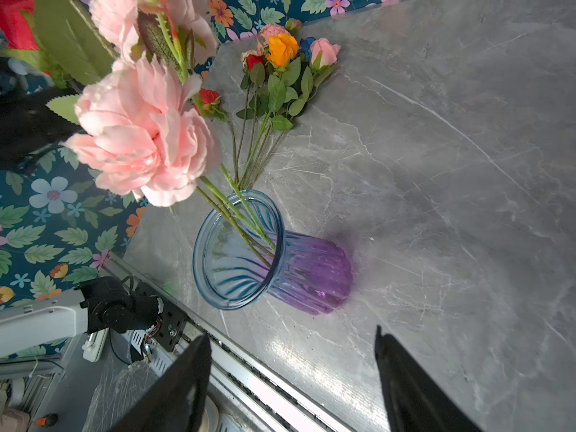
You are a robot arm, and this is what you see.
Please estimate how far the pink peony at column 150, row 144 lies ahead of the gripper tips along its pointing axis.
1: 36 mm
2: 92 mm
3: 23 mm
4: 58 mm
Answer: 4
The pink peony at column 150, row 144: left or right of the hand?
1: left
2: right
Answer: 1
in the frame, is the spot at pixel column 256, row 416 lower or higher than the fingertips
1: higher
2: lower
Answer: 2
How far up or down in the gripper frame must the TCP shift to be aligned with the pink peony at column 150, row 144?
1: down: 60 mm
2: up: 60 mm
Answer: 2
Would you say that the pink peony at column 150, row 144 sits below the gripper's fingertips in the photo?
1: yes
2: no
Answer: 2
